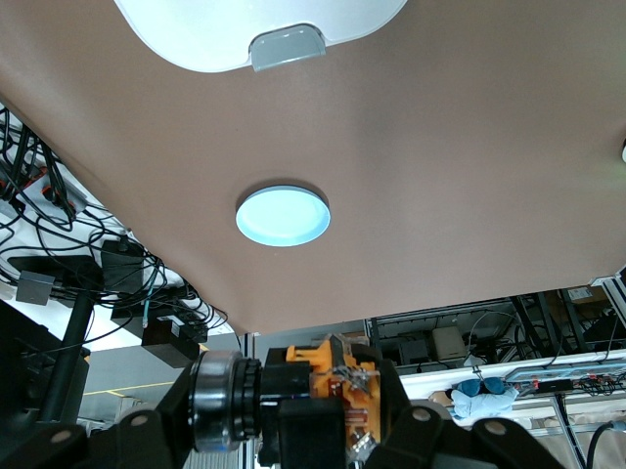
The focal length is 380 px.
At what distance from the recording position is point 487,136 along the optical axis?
0.63m

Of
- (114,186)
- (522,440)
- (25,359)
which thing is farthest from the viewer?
(25,359)

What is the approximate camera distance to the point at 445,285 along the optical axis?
1.11 meters

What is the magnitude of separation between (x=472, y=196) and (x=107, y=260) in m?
0.81

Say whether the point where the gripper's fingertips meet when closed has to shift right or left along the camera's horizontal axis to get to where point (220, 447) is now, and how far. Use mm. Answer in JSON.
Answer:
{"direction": "left", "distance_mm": 21}

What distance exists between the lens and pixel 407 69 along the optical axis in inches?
20.41

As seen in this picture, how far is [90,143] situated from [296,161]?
327 mm

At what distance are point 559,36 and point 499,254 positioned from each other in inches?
23.39

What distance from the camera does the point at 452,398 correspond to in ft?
6.39

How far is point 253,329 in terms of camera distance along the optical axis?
130.0cm

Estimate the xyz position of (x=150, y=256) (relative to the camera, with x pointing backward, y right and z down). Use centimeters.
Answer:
(-87.9, -38.5, 4.8)

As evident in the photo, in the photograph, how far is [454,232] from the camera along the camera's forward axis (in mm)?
870

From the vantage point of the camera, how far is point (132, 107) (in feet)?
1.77

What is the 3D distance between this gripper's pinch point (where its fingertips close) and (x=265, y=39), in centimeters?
27.6

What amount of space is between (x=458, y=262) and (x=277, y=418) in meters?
0.96

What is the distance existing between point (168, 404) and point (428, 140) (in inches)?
23.67

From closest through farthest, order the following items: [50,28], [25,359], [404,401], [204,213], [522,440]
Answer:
[522,440], [404,401], [50,28], [204,213], [25,359]

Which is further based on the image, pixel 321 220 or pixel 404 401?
pixel 321 220

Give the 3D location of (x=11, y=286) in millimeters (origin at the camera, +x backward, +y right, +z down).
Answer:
(-942, -764, 128)

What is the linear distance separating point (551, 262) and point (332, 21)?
996 mm

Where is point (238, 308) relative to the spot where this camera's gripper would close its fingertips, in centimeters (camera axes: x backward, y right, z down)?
(-98.0, -22.2, 15.9)

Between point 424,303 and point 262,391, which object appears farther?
point 424,303

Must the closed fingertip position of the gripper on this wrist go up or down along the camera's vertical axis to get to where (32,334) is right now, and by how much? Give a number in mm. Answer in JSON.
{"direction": "down", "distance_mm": 164}

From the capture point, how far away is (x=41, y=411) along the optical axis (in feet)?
2.60

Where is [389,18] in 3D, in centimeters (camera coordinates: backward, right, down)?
(-31.1, 6.2, -18.1)

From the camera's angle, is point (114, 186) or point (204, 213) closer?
point (114, 186)

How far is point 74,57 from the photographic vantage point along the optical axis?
1.553ft
